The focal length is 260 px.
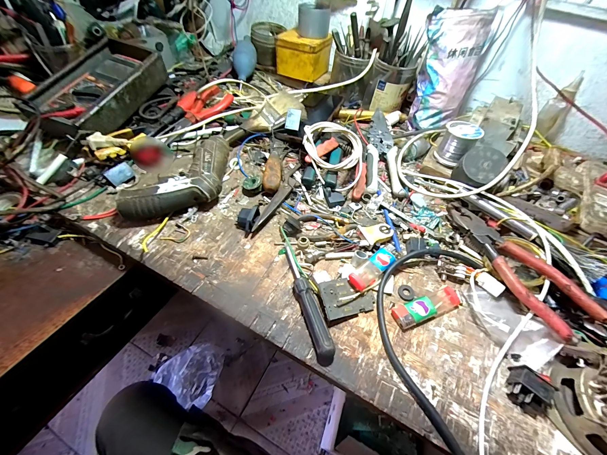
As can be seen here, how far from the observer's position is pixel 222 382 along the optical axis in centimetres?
95.4

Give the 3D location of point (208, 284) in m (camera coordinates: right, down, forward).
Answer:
(-0.112, 0.067, 0.302)

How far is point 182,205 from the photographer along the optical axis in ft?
1.143

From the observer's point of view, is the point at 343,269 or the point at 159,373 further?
the point at 159,373

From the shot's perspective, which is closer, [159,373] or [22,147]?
[22,147]

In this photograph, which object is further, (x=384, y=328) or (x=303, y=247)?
(x=303, y=247)

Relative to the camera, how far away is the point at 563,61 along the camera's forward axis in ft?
1.396

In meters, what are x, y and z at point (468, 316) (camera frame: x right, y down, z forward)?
(0.195, 0.105, 0.302)

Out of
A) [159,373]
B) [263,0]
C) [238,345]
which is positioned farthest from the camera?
[238,345]

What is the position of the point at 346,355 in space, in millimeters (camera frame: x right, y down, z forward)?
(44, 132, 264)

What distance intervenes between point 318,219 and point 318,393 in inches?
34.67

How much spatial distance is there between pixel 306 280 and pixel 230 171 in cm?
22.8

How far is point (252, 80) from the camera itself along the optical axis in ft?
1.985

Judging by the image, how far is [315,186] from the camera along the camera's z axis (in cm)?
40.5

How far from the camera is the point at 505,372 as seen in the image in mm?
265

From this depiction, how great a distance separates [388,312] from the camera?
295 millimetres

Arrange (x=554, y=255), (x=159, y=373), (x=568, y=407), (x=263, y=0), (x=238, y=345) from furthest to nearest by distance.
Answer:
(x=238, y=345), (x=159, y=373), (x=263, y=0), (x=554, y=255), (x=568, y=407)

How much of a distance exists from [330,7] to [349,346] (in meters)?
0.627

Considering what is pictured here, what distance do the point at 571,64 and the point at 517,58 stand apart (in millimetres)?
77

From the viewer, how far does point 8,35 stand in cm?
44.1

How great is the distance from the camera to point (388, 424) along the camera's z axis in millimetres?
833

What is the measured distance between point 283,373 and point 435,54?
1068 mm

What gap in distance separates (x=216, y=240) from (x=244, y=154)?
0.587 ft
